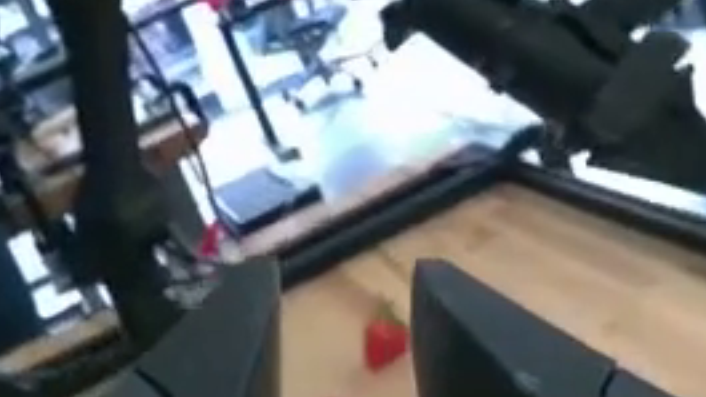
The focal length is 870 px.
<question>Which object, the spot at pixel (x=254, y=342) or the spot at pixel (x=590, y=33), has more distance to the camera?</question>
<answer>The spot at pixel (x=590, y=33) lies farther out.</answer>
<question>How far into the scene is the spot at pixel (x=563, y=185), counting from the camera, in millimetres?</question>
<answer>Close to 798 mm.</answer>
<question>Which one is closer to the lens, the spot at pixel (x=334, y=385) or the spot at pixel (x=664, y=81), in this image?</question>
<answer>That's the spot at pixel (x=664, y=81).</answer>
<question>Is the spot at pixel (x=632, y=390) more distant from the camera than 50 mm?</question>
<answer>Yes.</answer>
<question>The spot at pixel (x=113, y=171) is how far from the camera, in millimetres?</question>
<answer>Depth: 722 mm.</answer>
<question>What distance is there between the spot at pixel (x=563, y=185) and the spot at pixel (x=254, y=342), in millimetres?</question>
<answer>roughly 745 mm</answer>
